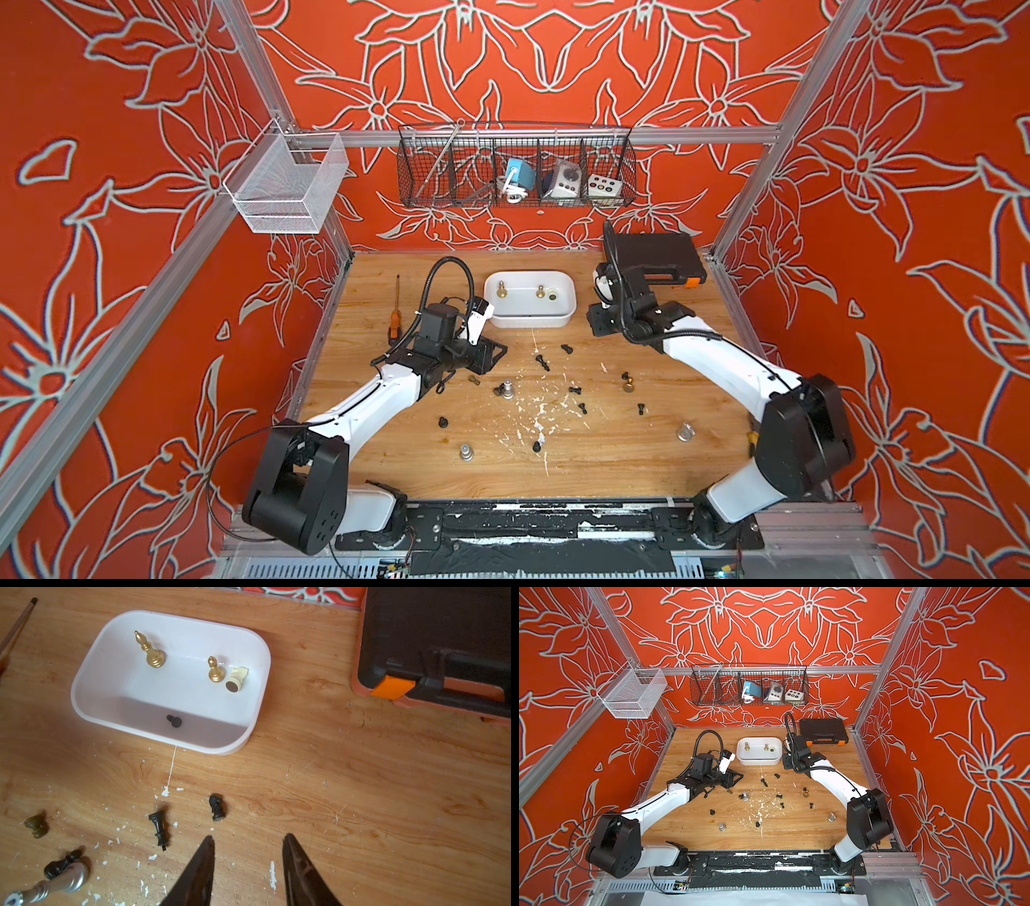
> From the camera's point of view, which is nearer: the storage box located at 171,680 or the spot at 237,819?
the spot at 237,819
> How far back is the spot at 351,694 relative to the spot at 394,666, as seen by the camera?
0.058 meters
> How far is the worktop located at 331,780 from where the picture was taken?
0.247 meters
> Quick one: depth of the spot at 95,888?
0.228 meters
